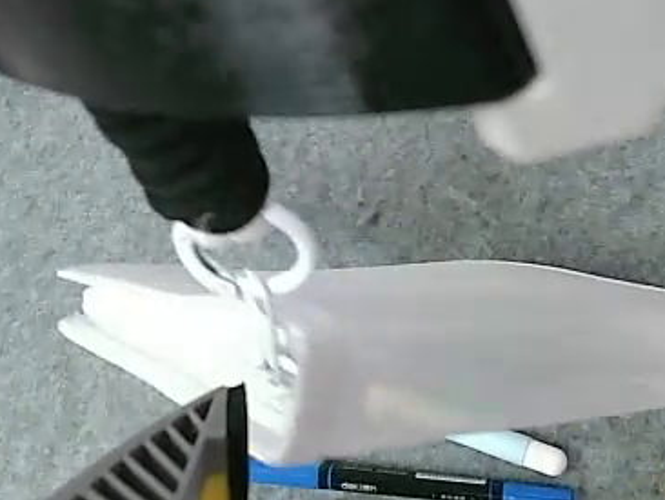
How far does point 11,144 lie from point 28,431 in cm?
17.5

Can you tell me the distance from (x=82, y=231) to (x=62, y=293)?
36mm

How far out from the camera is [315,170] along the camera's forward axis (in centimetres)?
40.7

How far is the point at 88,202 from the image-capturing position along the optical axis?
0.444m

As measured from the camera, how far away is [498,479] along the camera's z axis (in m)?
0.328

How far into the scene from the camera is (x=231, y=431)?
0.121m

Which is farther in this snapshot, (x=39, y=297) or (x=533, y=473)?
(x=39, y=297)

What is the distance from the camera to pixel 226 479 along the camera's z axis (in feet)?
0.384

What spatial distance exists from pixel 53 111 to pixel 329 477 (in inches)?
10.83

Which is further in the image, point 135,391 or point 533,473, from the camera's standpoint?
point 135,391

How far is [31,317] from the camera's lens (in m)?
0.426

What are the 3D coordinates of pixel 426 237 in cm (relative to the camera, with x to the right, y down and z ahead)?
(4.2, -0.6, 37.5)

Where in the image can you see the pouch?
(500,350)

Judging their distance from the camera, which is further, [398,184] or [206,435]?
[398,184]

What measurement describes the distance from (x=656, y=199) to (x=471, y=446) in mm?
127

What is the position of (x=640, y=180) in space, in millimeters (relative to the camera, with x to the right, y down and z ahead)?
(128, -29, 356)

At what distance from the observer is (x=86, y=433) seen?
390 millimetres

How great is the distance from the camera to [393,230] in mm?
382
